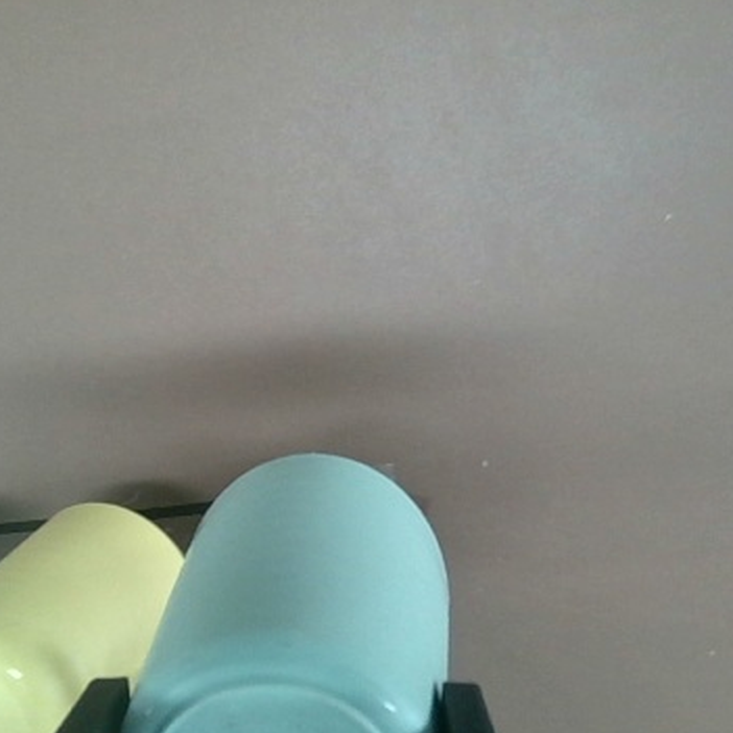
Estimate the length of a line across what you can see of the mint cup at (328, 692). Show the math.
Physical size ≈ 5.2 cm
Edges: (137, 678), (433, 700)
Size in the image = sqrt((433 - 137)^2 + (700 - 678)^2) = 297 px
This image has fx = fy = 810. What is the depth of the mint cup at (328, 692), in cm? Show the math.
Depth = focal length * physical size / size in the image = 810 * 5.2 / 297 = 14.2 cm
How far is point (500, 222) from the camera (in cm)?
35.7
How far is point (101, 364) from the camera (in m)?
0.375
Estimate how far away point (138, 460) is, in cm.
38.4
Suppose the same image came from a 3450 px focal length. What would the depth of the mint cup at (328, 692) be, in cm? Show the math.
Depth = focal length * physical size / size in the image = 3450 * 5.2 / 297 = 60.4 cm
